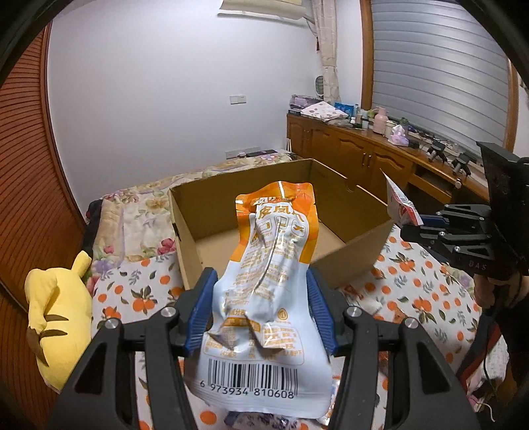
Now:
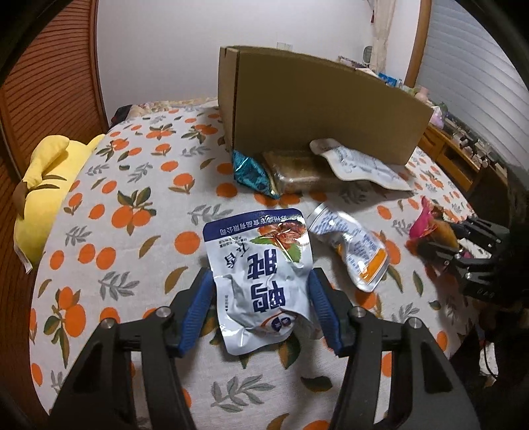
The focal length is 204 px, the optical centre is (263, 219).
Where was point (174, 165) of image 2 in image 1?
hidden
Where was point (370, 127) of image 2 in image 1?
[331, 279]
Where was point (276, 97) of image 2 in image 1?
hidden
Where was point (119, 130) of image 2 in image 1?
[103, 290]
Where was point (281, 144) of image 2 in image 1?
hidden
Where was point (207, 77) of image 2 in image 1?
[170, 148]
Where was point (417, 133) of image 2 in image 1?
[382, 243]
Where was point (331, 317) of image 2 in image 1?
on the gripper
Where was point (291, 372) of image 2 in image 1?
out of view
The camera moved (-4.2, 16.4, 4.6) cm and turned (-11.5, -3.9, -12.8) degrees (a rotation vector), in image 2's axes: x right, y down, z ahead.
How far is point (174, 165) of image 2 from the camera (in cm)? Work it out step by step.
Same point in image 1: hidden, so can't triangulate
Depth ≈ 20.8 cm
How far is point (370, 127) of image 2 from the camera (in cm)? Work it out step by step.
Same point in image 1: (331, 279)
Lens distortion: too large to triangulate
Depth ≈ 21.2 cm
